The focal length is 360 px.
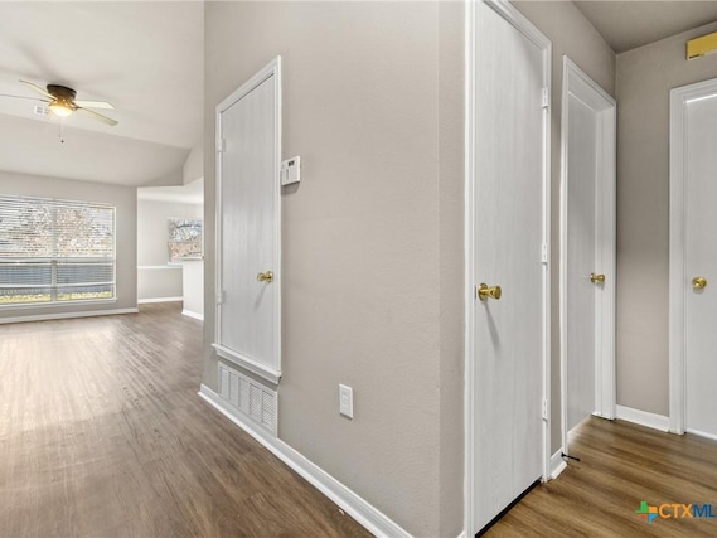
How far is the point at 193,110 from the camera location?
5119mm

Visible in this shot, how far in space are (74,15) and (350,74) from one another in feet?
10.4

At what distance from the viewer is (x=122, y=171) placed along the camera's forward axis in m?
6.48

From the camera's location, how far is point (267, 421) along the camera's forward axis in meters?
2.09

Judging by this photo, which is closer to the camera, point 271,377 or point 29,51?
point 271,377

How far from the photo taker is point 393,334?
4.55 ft

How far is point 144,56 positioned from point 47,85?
1248mm

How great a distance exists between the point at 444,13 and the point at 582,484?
2.15m

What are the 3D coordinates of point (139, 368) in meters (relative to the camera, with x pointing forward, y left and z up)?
(3.50, 2.18, -0.99)

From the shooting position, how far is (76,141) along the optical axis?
17.9ft

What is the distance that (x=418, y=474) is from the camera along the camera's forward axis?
131 cm

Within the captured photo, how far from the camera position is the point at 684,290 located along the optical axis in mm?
2374

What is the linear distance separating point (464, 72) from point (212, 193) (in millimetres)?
2051

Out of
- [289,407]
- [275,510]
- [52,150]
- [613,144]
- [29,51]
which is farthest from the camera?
[52,150]

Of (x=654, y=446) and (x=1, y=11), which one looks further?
(x=1, y=11)

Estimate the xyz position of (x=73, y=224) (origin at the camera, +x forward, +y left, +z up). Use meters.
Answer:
(6.50, 5.32, 0.82)

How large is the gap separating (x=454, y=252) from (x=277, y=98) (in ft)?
4.30

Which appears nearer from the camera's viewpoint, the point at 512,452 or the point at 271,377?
the point at 512,452

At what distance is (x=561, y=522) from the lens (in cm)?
154

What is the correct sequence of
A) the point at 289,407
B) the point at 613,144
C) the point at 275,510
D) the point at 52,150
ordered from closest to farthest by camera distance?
the point at 275,510 → the point at 289,407 → the point at 613,144 → the point at 52,150

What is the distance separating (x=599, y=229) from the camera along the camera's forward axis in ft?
8.37

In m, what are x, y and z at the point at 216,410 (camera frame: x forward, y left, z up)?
(2.54, 1.02, -1.01)

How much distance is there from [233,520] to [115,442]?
1.09 meters
